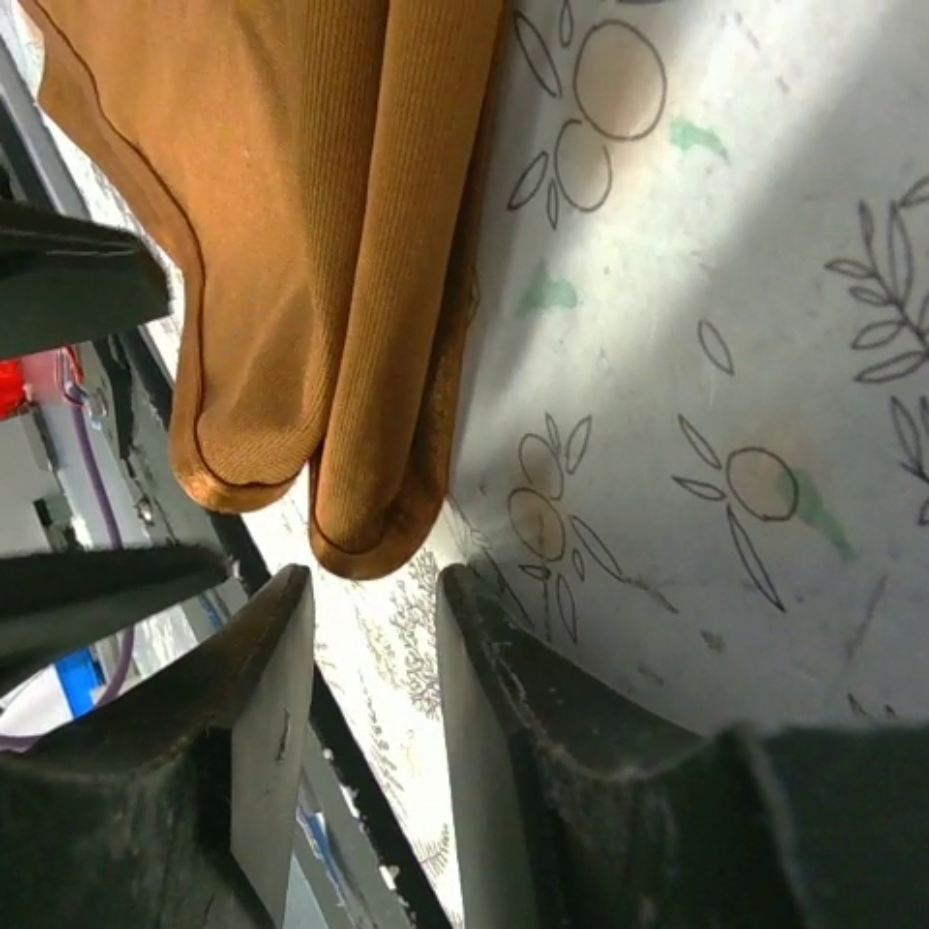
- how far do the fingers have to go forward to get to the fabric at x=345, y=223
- The axial distance from the jaws to the fabric at x=345, y=223 is 1.9 centimetres.
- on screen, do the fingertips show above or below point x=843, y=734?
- In the picture, the fingertips are above point x=843, y=734.
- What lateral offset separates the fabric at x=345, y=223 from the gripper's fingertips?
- For the fingers to line up with the fabric at x=345, y=223, the hand should shift 0.4 centimetres left.
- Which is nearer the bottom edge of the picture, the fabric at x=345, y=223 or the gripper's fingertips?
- The gripper's fingertips are closer to the bottom edge than the fabric at x=345, y=223.
